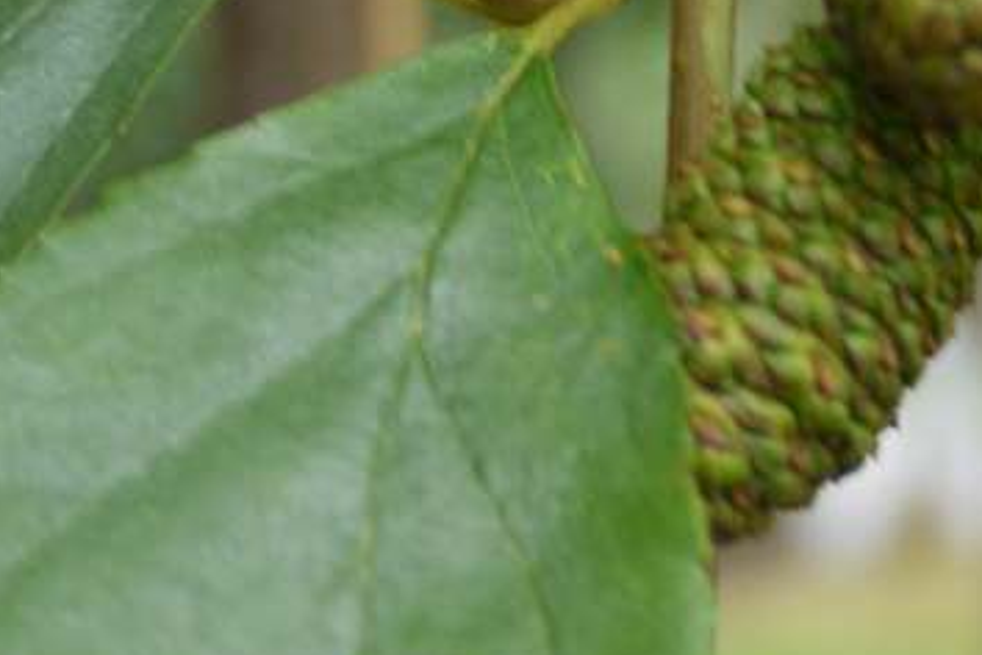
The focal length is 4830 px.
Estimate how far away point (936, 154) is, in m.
0.24
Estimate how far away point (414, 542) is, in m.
0.22
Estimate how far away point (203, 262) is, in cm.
22.8
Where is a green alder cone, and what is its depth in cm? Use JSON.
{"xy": [816, 273], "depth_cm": 23.1}
